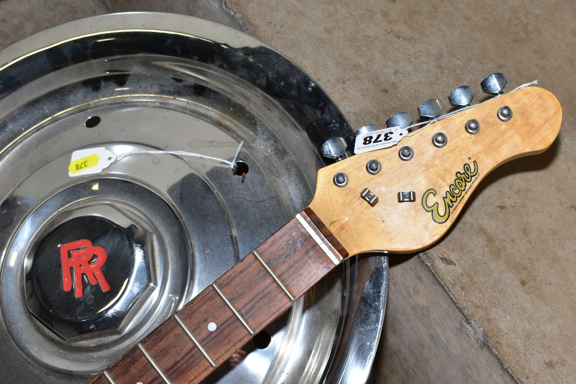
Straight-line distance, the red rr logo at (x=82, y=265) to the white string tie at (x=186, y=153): 11 centimetres.
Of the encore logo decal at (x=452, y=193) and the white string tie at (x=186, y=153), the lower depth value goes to the encore logo decal.
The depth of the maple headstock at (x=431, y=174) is 47 centimetres.
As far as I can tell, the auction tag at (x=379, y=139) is 47 centimetres from the camera.
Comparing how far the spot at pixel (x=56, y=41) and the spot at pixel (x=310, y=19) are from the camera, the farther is the spot at pixel (x=310, y=19).
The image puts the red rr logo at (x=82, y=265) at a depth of 49 centimetres.
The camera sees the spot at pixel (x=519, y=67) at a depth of 60 centimetres.
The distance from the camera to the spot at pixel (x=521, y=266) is 54 centimetres.
